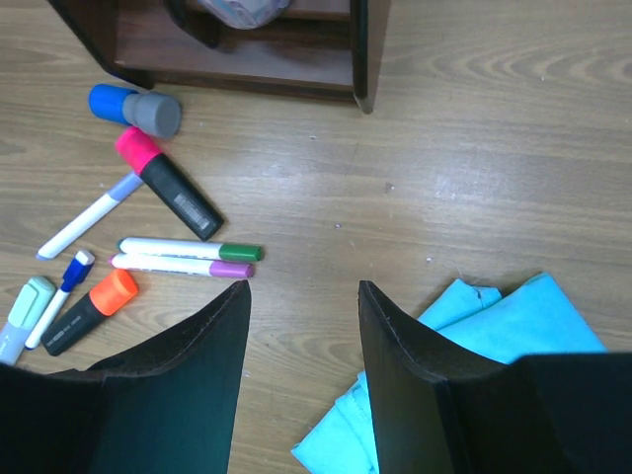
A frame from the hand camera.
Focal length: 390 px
Am I right that the orange highlighter @ (113, 293) is wider than 1cm? Reply YES or NO.
YES

What would you say the width of the pink-capped highlighter @ (150, 163) is? Answer in centimeters.
2.5

Estimate the distance from the camera to the pink-capped highlighter @ (150, 163). Answer in centimeters.
29.8

What is the real-world size of the pink-capped highlighter @ (150, 163) at its longest? Answer in centimeters.
10.7

How far is the pink-capped highlighter @ (150, 163) located from the orange highlighter @ (113, 293)? Answer in centimeters.
11.1

How far does the orange highlighter @ (113, 293) lie from the point of view of this shot? Answer in centimeters.
31.3

